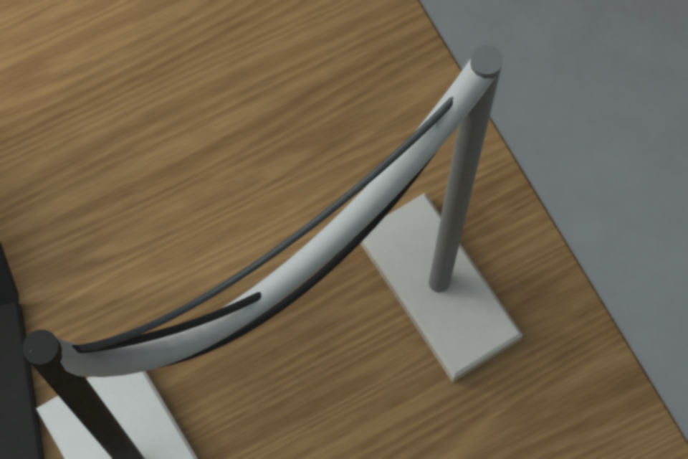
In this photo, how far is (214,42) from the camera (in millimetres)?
964

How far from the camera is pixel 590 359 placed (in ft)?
2.94

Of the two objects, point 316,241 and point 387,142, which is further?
point 387,142

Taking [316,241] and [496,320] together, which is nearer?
[316,241]

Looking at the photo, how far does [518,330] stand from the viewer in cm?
88.7

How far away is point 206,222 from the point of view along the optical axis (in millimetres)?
924

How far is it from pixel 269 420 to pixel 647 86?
3.484 ft

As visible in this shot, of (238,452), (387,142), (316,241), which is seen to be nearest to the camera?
(316,241)

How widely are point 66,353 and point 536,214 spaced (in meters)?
0.41

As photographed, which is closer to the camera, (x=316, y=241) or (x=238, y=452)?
(x=316, y=241)

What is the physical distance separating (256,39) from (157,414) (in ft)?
0.85

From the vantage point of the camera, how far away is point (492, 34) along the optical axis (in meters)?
1.84

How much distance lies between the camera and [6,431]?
0.87 metres

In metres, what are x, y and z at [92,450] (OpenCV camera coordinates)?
(-0.148, 0.130, 0.862)

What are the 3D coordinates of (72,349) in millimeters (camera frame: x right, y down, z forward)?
(-113, 50, 608)

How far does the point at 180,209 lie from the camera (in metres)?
0.93

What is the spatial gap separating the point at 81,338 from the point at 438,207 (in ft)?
0.78

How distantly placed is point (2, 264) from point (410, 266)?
0.806 ft

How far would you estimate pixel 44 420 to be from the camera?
34.23 inches

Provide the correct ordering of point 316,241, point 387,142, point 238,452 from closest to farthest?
1. point 316,241
2. point 238,452
3. point 387,142

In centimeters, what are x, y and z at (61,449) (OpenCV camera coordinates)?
(-16.7, 12.9, 86.3)

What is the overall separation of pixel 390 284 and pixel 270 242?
82mm

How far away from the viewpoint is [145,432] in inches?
34.08
